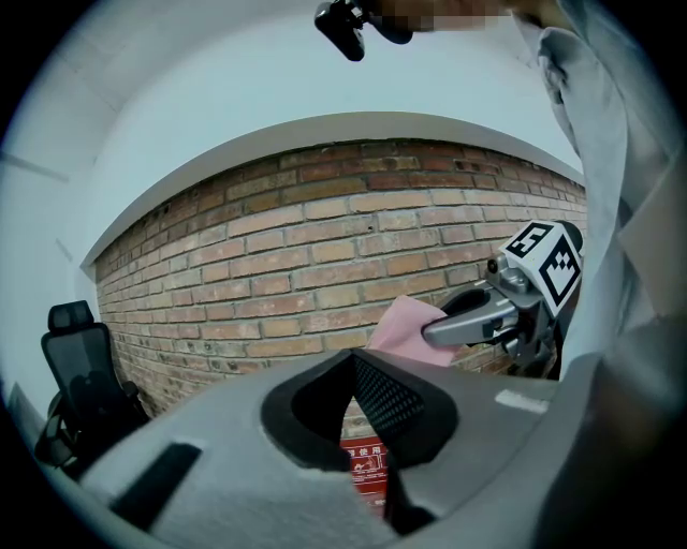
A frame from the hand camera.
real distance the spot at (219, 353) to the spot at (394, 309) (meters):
0.559
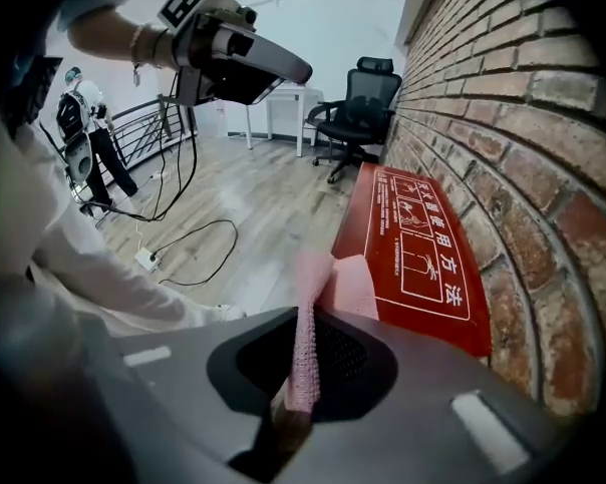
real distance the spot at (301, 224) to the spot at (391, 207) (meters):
0.748
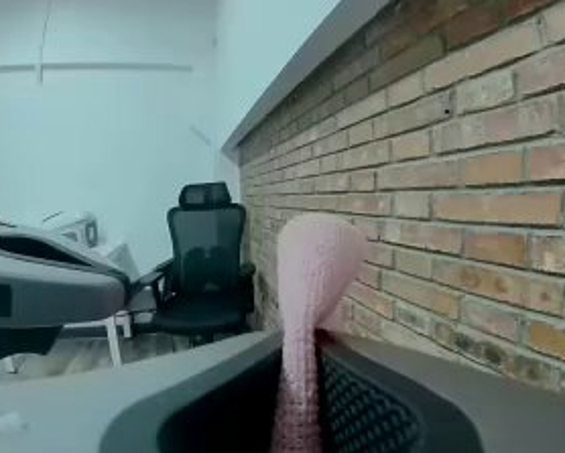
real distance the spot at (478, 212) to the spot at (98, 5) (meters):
3.019
